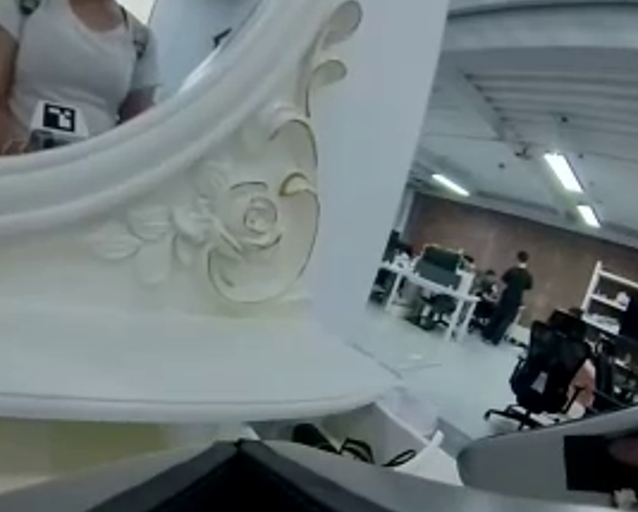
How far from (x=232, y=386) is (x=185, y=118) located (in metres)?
0.190

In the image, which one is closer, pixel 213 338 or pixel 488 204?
pixel 213 338

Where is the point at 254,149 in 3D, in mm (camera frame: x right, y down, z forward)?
(-53, -91, 297)

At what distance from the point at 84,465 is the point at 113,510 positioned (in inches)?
8.12

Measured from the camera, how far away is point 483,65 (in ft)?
8.093

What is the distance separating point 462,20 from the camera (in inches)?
90.47

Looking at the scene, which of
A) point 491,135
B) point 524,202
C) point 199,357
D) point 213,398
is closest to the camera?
point 213,398

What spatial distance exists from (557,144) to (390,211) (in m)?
4.111

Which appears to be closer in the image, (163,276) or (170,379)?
(170,379)

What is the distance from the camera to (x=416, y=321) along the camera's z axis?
5.066 meters

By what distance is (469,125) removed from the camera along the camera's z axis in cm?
376.2

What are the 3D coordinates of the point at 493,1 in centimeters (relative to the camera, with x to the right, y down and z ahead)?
(120.0, -162.7, 206.0)

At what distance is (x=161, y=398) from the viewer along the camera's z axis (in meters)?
0.175

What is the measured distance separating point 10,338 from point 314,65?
0.319 meters

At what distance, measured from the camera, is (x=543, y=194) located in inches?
174.98

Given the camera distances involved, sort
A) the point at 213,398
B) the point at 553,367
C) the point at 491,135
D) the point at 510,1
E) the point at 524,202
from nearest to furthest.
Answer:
the point at 213,398 < the point at 510,1 < the point at 553,367 < the point at 491,135 < the point at 524,202

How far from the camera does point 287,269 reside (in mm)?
355

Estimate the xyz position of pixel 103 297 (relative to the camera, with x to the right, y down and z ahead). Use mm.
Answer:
(-165, 33, 247)

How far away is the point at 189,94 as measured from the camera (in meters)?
0.239

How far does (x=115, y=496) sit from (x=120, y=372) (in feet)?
0.459

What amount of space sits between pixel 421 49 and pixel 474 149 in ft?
13.457

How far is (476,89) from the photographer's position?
3129 millimetres

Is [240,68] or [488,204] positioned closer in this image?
[240,68]
